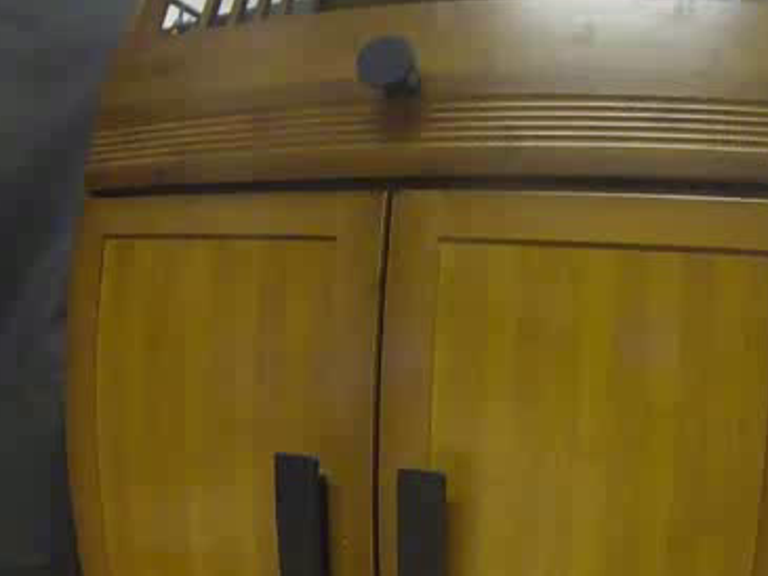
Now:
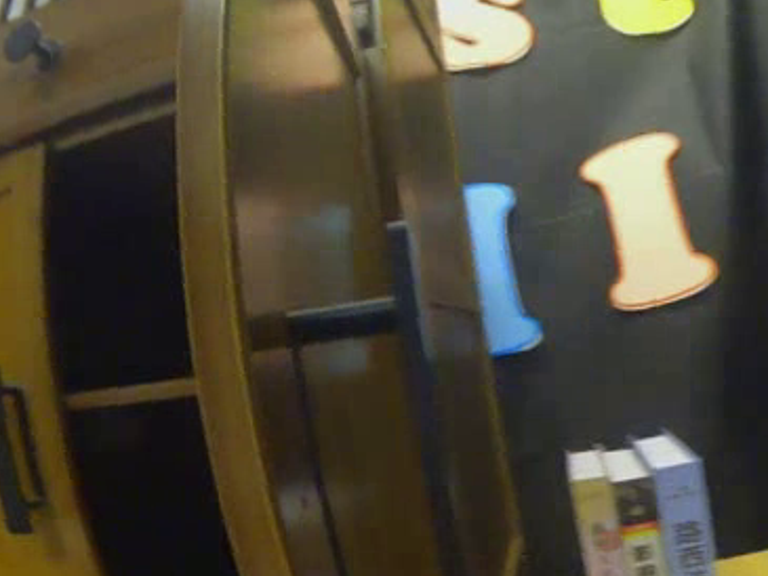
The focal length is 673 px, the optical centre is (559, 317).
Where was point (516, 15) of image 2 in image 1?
hidden
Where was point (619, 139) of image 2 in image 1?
out of view
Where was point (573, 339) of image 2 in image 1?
hidden
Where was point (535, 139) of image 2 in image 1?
hidden
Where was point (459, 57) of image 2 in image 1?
hidden
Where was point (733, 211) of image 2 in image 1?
out of view
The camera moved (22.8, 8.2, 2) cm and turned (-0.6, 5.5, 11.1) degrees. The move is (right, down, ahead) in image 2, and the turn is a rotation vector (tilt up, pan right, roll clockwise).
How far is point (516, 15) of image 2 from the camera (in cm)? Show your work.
Same point in image 1: hidden, so can't triangulate
Depth ≈ 113.7 cm
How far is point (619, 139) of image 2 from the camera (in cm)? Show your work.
Same point in image 1: out of view, so can't triangulate
Depth ≈ 106.0 cm
